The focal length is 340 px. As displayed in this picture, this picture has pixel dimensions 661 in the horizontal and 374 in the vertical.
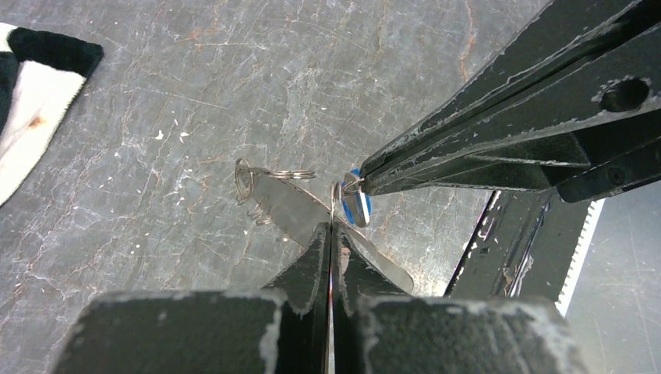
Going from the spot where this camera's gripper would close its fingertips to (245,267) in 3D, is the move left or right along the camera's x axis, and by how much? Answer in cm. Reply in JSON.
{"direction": "left", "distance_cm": 8.9}

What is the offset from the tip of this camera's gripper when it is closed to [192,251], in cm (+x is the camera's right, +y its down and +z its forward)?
(-14.1, 4.4, 18.4)

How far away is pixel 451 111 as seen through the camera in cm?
10.7

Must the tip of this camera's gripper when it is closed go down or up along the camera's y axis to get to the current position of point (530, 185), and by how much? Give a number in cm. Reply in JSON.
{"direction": "up", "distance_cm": 2.0}

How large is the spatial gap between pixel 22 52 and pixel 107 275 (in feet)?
0.816

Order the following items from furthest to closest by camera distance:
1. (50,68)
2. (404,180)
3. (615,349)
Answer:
(615,349) → (50,68) → (404,180)

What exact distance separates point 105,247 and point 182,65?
0.214 meters

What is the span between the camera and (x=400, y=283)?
356 mm

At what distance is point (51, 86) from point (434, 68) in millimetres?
437

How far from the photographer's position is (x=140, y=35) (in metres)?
0.390

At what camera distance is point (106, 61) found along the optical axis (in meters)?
0.375

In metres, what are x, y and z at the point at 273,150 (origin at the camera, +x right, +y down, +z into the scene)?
(-0.070, -0.042, 0.376)

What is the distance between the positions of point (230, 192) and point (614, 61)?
1.081 feet

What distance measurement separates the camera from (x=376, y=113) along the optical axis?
1.343 ft

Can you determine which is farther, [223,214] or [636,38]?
[223,214]

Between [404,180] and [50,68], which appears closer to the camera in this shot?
[404,180]

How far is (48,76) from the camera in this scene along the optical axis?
1.127 ft

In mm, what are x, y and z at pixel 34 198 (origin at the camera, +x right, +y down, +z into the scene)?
(-293, 10, 325)

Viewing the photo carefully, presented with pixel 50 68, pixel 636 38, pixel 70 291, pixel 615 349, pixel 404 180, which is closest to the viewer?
pixel 636 38

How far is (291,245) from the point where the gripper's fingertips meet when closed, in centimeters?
21.0

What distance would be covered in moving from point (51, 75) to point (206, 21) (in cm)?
17.4

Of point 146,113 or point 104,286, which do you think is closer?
point 104,286

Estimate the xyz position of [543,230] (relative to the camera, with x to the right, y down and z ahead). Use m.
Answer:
(0.247, 0.050, 0.397)

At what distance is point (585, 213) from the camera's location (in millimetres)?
412

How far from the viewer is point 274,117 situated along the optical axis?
1.271 ft

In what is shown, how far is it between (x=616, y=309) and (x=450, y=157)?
0.424 meters

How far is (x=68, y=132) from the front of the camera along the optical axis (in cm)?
34.7
